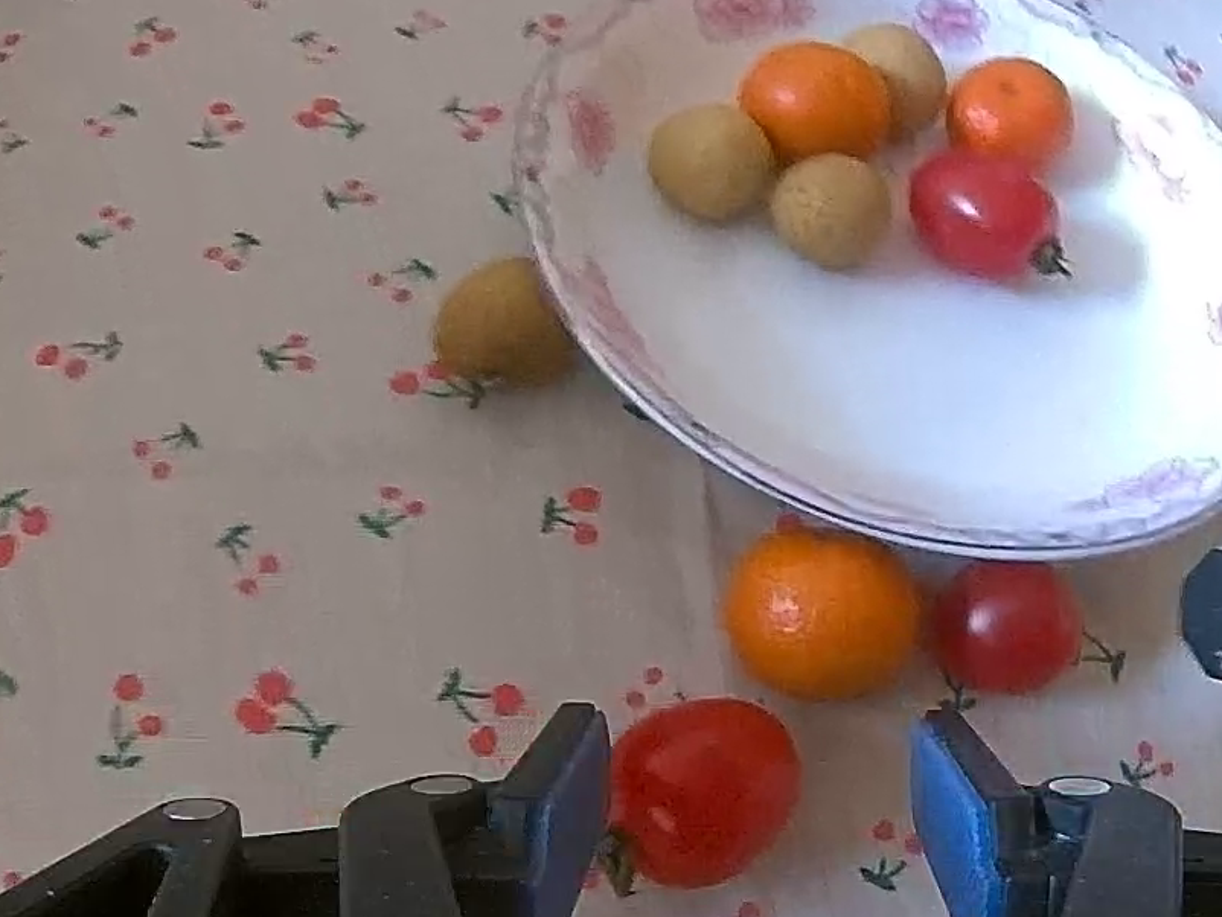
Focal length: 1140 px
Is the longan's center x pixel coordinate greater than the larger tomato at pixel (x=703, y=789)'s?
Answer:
no
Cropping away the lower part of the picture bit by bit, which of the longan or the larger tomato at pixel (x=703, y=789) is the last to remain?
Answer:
the longan
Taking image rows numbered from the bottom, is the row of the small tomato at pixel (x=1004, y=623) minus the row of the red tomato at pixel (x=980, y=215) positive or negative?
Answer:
negative
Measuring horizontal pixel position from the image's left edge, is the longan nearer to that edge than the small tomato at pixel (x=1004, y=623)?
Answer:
yes
